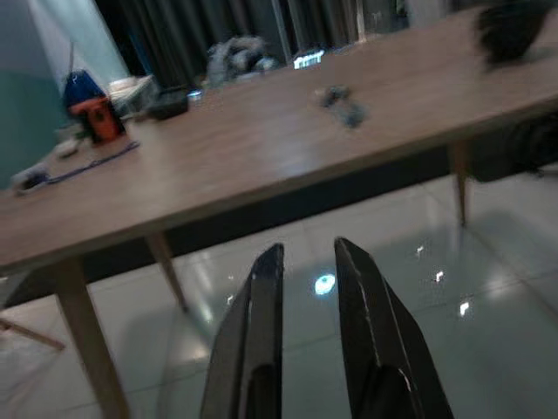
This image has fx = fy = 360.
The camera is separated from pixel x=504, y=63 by 23.9 in.
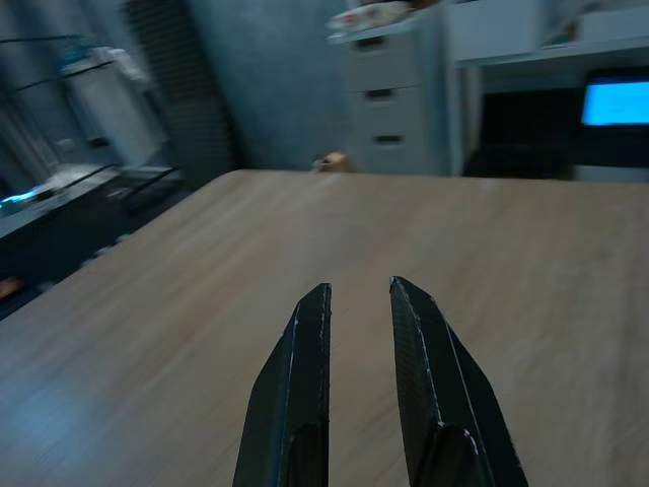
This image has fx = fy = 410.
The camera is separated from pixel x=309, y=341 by 3.1 in.
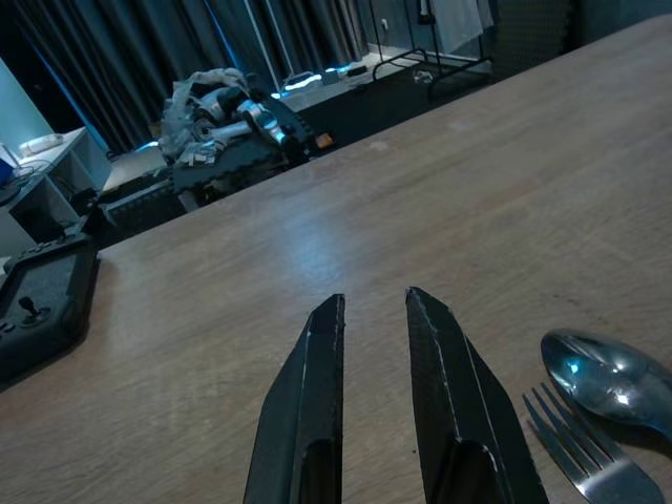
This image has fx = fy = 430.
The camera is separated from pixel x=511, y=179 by 15.5 in.
